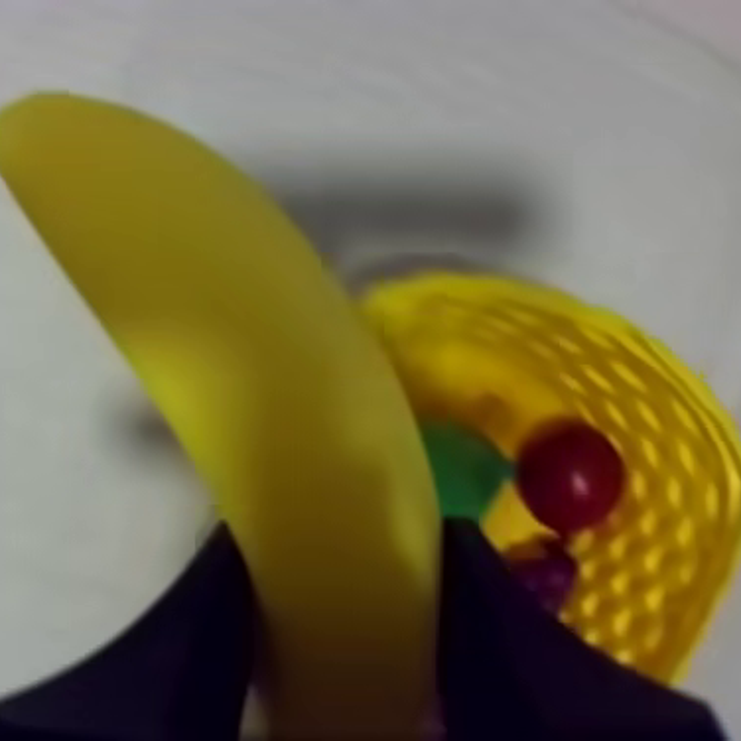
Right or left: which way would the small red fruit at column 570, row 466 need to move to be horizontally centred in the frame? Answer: Left.
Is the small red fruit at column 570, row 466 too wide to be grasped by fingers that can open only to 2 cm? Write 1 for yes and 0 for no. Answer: 1
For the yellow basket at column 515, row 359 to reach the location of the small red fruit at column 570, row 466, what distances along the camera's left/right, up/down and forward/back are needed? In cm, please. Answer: Right by 2.2 cm, down by 4.4 cm, back by 0.8 cm.
